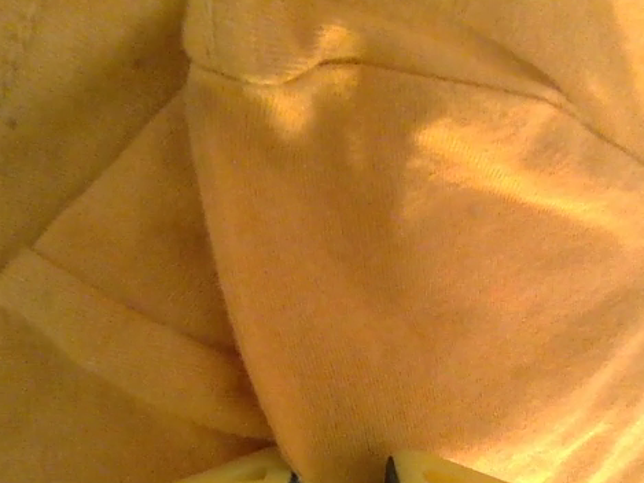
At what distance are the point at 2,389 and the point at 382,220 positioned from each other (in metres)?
0.059

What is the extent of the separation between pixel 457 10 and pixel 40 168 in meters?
0.059

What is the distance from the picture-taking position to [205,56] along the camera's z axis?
0.066 metres

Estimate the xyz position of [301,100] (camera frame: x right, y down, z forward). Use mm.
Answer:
(-3, -18, 72)

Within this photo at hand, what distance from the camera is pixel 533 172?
85 mm

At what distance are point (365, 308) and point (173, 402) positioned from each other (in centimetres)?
3.2

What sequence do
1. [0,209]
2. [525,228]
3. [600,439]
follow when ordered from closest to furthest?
[0,209]
[525,228]
[600,439]

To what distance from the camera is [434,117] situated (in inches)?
3.02

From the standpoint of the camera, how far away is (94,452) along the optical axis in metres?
0.081

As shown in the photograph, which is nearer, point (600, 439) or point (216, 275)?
point (216, 275)

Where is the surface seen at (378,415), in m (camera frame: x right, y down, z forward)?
(0.009, 0.028, 0.086)

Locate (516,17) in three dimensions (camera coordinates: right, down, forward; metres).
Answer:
(0.028, -0.032, 0.079)

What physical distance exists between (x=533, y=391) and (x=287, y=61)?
0.251ft

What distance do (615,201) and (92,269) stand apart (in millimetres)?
88

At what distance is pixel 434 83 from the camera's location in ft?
0.248

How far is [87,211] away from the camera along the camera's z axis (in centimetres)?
7.2

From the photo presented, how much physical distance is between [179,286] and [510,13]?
0.202 feet

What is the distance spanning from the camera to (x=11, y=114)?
6.5 centimetres

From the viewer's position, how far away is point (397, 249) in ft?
0.275

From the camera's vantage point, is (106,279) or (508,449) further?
(508,449)

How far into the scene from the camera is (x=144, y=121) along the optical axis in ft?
0.231

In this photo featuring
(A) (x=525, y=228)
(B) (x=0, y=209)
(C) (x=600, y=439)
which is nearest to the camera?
(B) (x=0, y=209)

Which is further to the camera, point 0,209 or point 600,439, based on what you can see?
point 600,439
